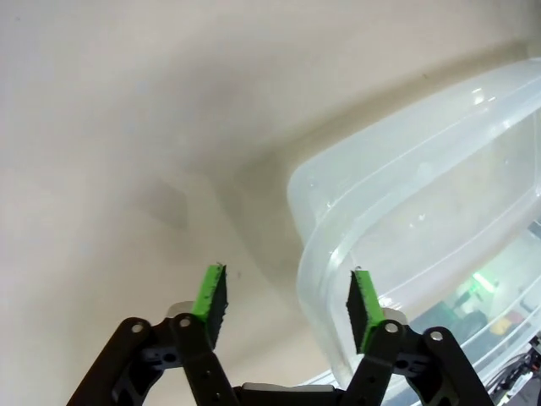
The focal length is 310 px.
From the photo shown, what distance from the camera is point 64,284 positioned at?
172mm

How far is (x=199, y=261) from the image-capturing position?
18.7 cm

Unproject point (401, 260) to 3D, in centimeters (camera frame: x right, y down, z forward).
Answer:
(10.4, 4.3, 22.7)

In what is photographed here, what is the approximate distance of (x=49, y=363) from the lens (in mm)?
194

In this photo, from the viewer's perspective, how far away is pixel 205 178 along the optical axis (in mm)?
168

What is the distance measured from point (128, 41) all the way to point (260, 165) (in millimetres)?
101

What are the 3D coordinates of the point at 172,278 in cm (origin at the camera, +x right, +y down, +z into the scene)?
(-6.3, 4.6, 18.7)

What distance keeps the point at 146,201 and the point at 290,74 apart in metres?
0.107

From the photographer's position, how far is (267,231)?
0.189 m

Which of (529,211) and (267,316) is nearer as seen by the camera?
(267,316)

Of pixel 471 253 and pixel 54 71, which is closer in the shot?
pixel 54 71

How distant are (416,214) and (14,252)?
0.289m

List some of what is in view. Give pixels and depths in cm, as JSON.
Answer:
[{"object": "table", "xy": [101, 128], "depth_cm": 14.4}]

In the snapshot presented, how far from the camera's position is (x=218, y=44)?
142 millimetres

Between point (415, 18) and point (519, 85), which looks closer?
point (415, 18)

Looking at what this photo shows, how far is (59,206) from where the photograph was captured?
6.02 inches

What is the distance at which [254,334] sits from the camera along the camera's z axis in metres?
0.221

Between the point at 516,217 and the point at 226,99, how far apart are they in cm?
31.0
